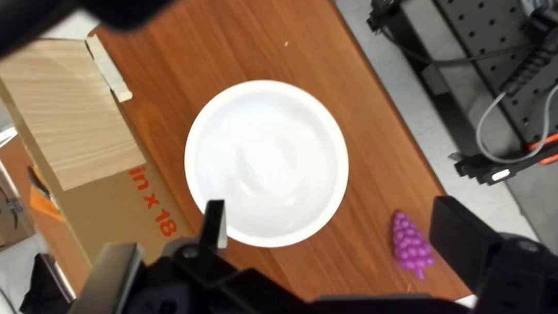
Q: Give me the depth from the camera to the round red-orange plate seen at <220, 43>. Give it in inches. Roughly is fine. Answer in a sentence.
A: I don't see the round red-orange plate anywhere in the frame.
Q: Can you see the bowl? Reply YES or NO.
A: YES.
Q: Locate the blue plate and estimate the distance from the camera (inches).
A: I can't see the blue plate here.
